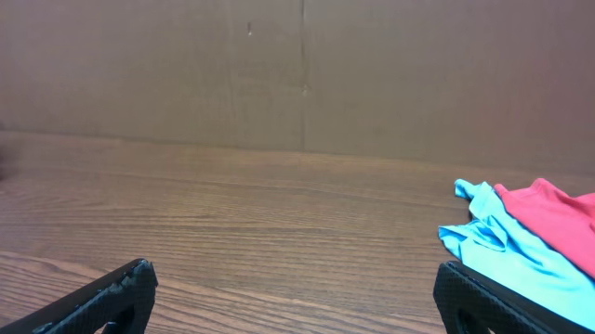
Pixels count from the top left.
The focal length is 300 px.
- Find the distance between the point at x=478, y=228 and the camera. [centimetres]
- approx. 38.2 cm
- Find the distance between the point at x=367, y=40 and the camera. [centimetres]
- approx. 52.6 cm
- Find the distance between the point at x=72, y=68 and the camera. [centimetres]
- approx. 66.7 cm
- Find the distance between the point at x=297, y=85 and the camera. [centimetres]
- approx. 58.4 cm
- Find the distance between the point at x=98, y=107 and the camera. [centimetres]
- approx. 70.0 cm
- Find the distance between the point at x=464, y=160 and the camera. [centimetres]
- approx. 58.1 cm
